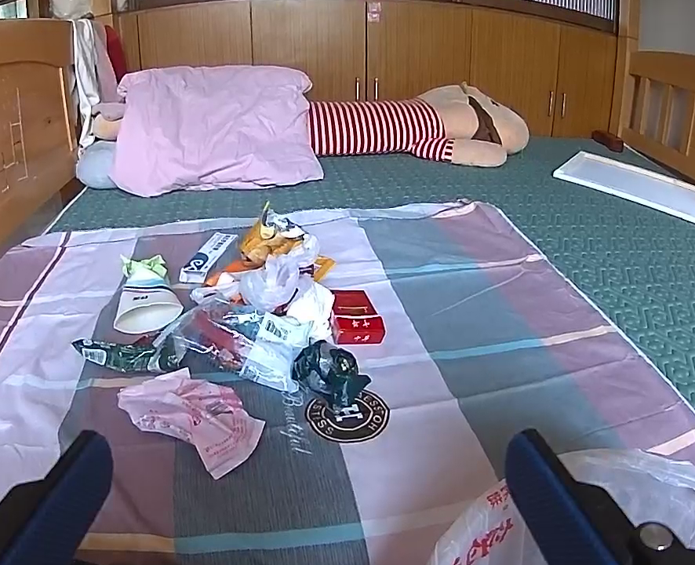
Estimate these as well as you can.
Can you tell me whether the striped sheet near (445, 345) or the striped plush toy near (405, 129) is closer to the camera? The striped sheet.
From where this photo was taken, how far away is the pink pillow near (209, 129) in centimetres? About 105.1 cm.
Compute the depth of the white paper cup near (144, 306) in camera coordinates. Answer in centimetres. About 55.1 cm.
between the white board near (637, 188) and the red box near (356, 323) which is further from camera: The white board.
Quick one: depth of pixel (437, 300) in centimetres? About 64.8 cm.
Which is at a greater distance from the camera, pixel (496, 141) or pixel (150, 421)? Pixel (496, 141).
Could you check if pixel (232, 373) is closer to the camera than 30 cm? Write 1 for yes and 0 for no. 0
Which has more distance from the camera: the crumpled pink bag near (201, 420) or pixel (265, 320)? Pixel (265, 320).
